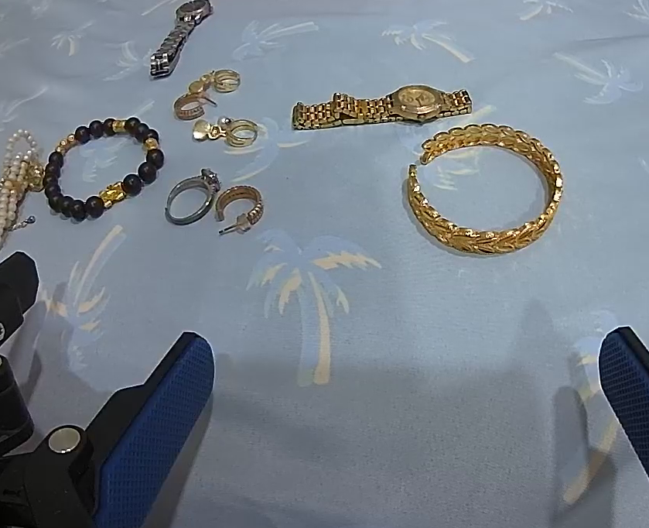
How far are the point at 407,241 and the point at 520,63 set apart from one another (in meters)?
0.129

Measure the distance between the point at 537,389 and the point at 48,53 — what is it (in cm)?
36.8

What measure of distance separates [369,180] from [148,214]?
88mm

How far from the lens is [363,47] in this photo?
235 mm

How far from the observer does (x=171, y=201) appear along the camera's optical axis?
18.2 cm

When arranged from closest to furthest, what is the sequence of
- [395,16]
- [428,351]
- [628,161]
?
1. [428,351]
2. [628,161]
3. [395,16]

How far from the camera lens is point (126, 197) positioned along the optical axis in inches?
7.38

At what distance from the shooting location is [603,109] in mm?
187

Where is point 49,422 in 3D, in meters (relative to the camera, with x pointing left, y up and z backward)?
(0.092, -0.054, -0.134)

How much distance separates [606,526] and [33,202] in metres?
0.249

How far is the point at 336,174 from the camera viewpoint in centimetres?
18.0

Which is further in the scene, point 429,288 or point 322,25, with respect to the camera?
point 322,25

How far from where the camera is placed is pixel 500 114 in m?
0.190

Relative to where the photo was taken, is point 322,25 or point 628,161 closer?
point 628,161

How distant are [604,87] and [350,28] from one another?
0.144 meters

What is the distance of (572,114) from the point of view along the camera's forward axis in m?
0.186

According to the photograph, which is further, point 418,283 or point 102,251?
point 102,251

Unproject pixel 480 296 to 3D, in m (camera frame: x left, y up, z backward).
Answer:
(-0.048, -0.011, -0.142)

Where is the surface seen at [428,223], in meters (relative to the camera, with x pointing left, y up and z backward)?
(-0.035, 0.014, -0.159)

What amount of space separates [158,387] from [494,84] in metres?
0.192

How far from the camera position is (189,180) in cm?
18.3

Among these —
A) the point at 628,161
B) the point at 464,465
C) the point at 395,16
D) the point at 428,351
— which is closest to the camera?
the point at 464,465

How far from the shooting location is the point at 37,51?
0.298 meters
